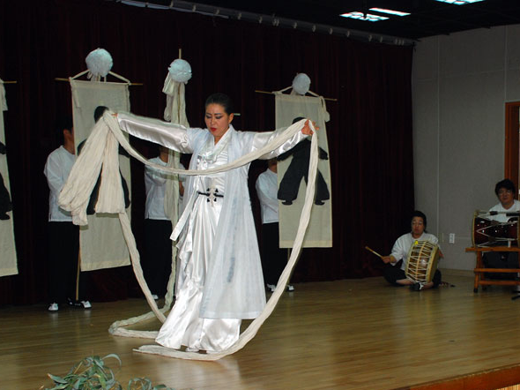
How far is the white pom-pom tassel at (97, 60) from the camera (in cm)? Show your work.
Opposite edges: (100, 47), (100, 77)
Actual size ≈ 23.4 cm
Size in pixels = 77 - 47 = 30 px
Focal length ≈ 840 px
Distance = focal length * actual size / size in pixels = 840 * 23.4 / 30 = 655.2 cm
